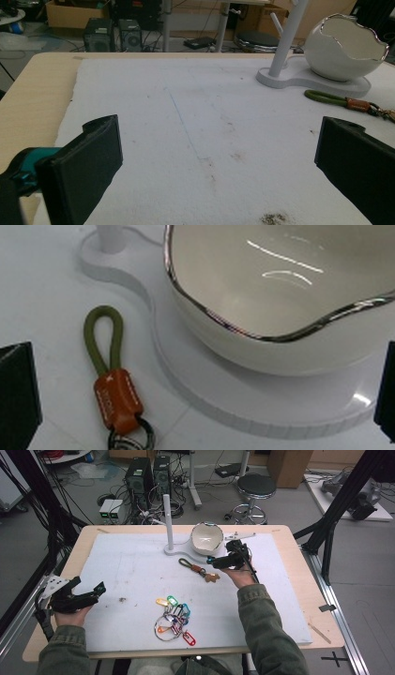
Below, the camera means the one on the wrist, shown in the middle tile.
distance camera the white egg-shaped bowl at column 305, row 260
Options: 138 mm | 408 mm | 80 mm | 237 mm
237 mm
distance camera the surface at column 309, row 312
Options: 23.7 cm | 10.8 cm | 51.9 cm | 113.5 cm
23.7 cm
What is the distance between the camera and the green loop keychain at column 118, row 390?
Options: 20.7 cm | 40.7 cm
20.7 cm
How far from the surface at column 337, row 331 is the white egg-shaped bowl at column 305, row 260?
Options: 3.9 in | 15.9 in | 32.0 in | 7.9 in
3.9 in
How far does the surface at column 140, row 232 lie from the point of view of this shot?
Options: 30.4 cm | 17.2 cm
30.4 cm
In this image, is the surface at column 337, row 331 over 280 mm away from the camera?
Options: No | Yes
No
